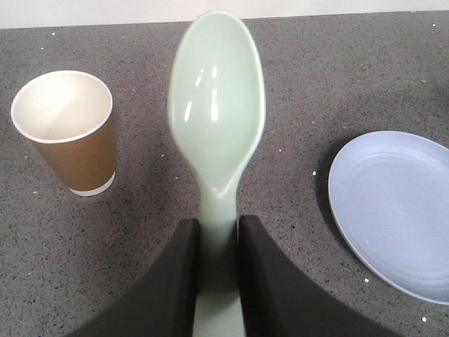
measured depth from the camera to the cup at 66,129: 37.4cm
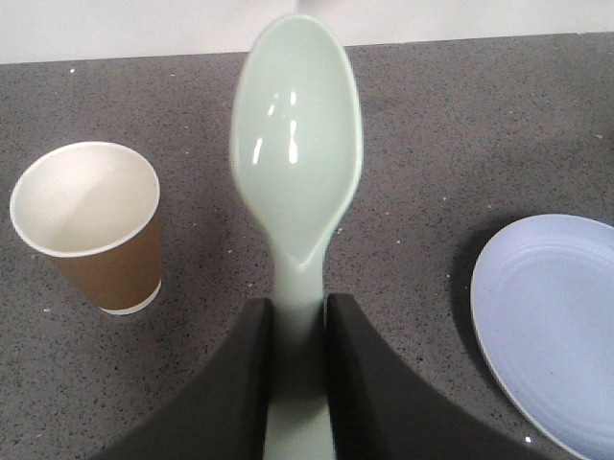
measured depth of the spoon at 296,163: 12.1cm
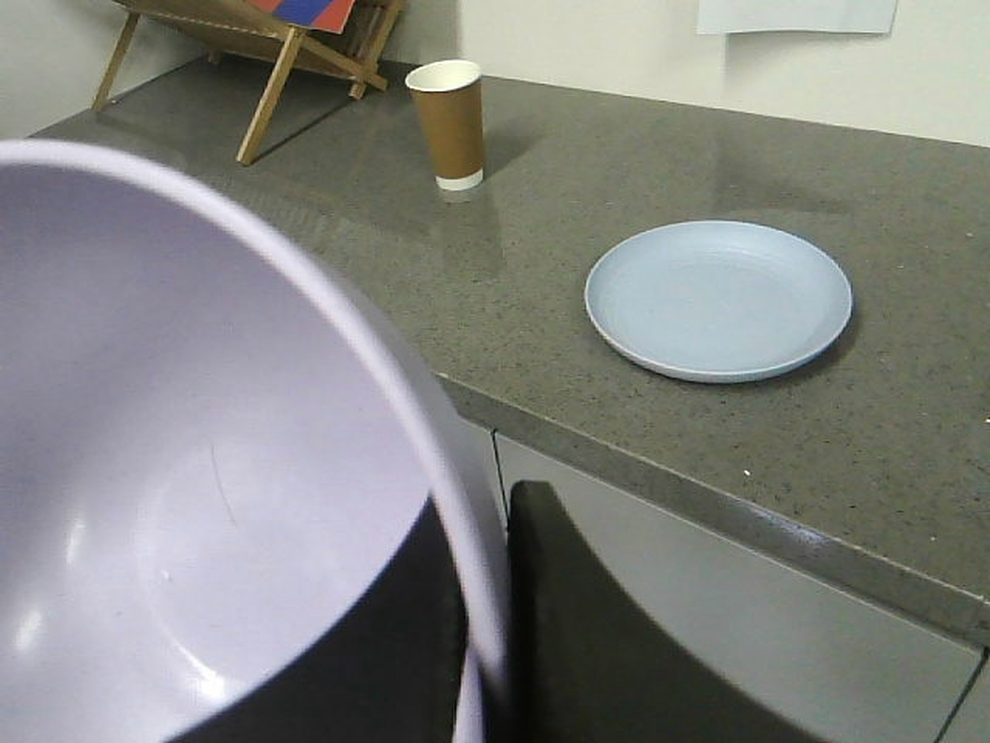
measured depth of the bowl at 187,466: 15.8cm
